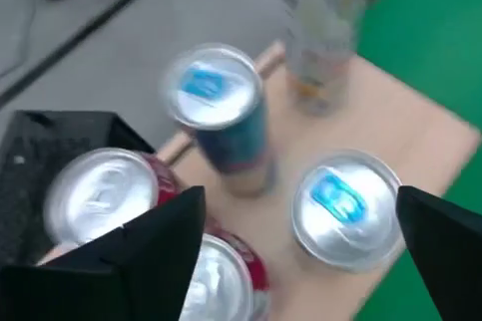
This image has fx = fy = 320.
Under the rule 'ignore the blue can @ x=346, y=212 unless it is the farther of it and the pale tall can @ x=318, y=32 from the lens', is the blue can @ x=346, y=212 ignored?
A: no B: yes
B
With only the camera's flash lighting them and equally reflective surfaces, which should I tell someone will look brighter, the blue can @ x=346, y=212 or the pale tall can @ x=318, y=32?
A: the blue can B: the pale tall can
A
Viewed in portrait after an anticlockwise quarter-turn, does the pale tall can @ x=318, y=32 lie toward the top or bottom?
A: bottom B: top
B
